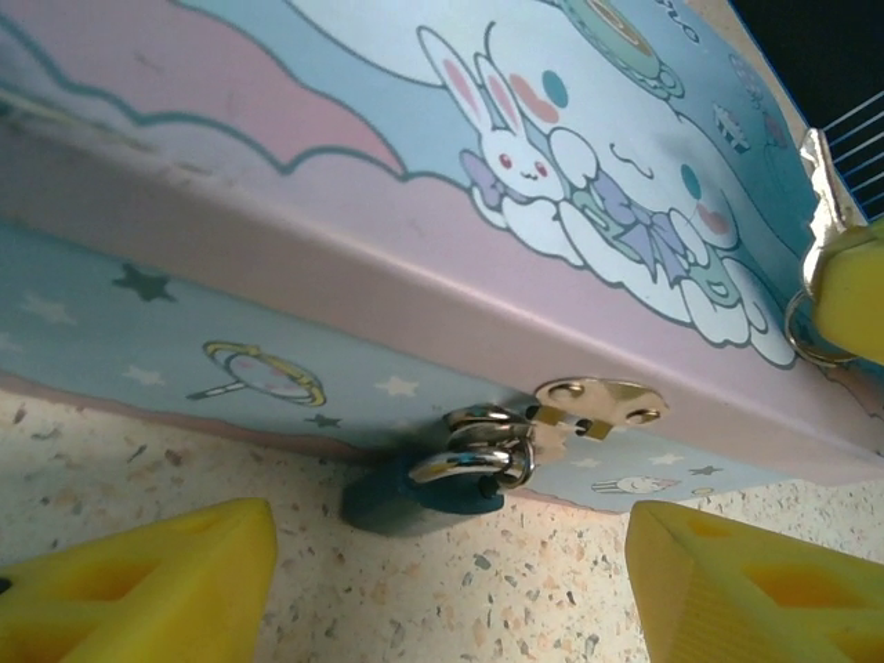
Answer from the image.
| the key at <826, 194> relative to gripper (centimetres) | right: 6.1, then up: 5.3, then forward: 2.1 |
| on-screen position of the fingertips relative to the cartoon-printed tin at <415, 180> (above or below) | below |
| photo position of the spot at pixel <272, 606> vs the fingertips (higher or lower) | lower |
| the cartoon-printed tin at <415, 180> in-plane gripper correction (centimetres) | left: 0.4, then up: 6.0 |
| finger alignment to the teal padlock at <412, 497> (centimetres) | left: 0.7, then up: 0.1 |
